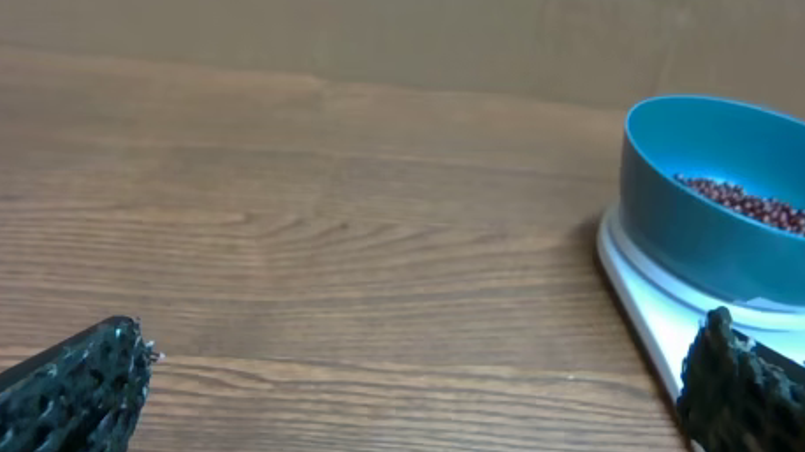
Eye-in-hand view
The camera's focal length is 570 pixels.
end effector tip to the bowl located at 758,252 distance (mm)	253
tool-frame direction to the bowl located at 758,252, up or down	down
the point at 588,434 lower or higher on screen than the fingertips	lower
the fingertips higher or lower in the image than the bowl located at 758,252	lower
